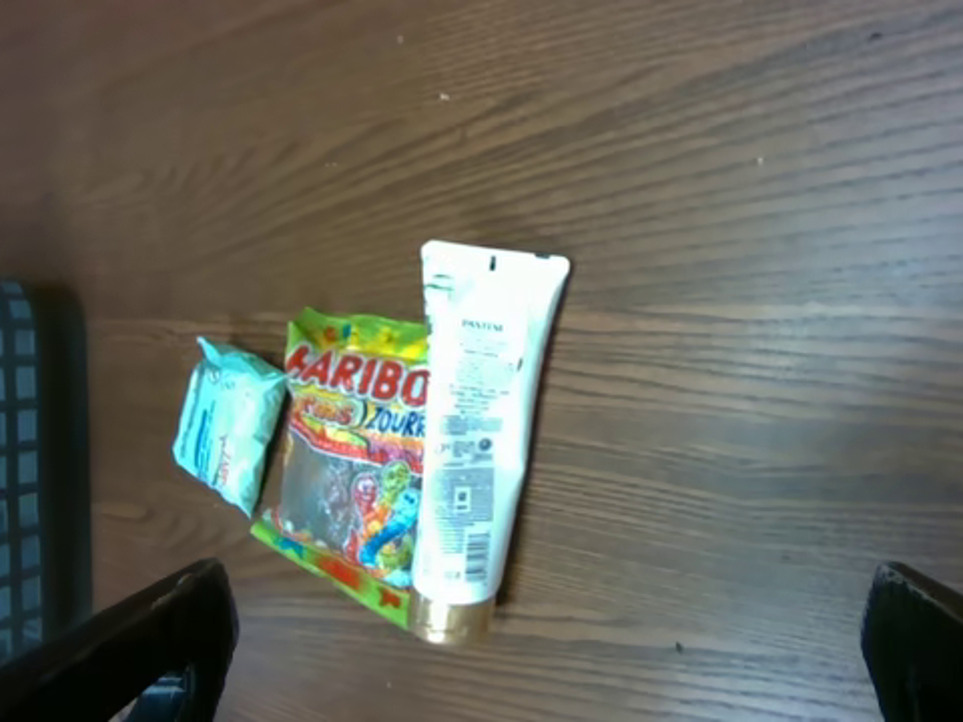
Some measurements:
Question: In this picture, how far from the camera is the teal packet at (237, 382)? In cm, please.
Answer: Looks like 43.9cm.

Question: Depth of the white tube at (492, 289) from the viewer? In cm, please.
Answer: Depth: 34.1cm.

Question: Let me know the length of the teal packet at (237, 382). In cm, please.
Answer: I'd say 10.1cm.

